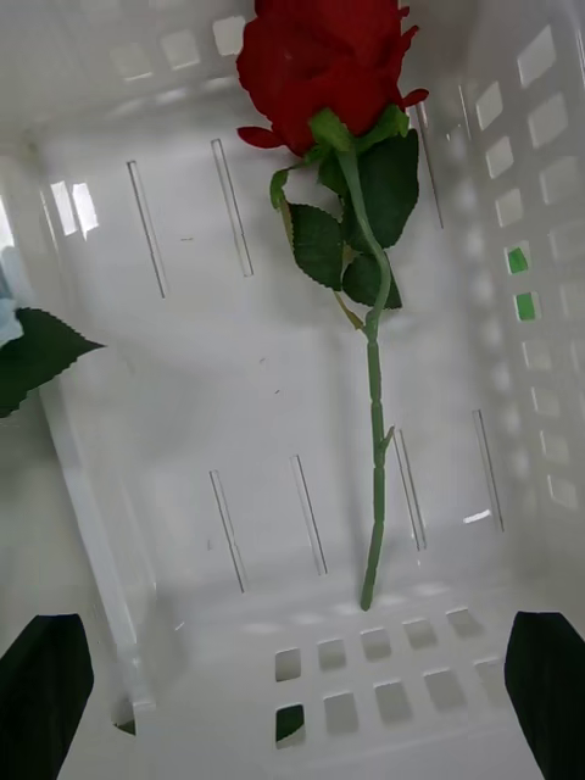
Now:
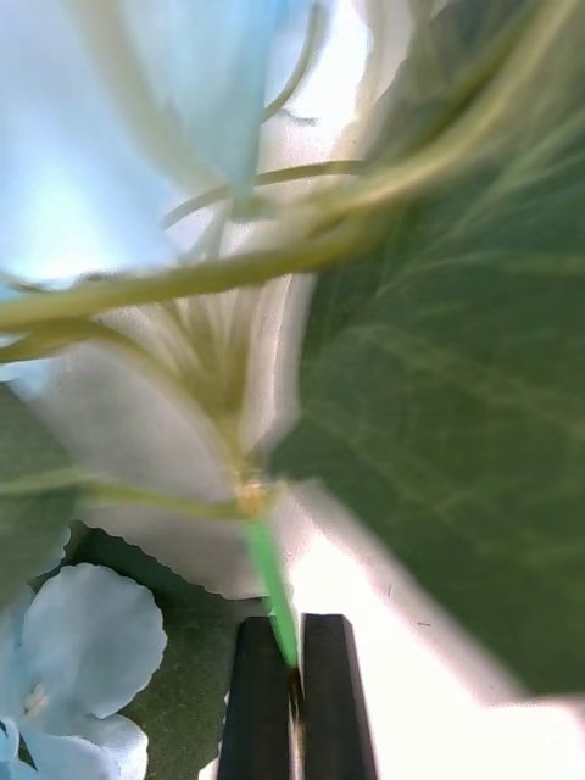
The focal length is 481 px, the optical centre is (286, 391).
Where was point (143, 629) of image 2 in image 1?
out of view
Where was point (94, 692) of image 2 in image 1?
out of view
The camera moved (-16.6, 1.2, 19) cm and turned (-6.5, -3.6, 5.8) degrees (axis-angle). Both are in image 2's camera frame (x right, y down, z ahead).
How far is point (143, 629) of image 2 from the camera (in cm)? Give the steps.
Same point in image 1: out of view, so can't triangulate
Estimated depth ≈ 11.4 cm
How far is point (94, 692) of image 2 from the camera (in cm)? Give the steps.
Same point in image 1: out of view, so can't triangulate
Estimated depth ≈ 10.7 cm
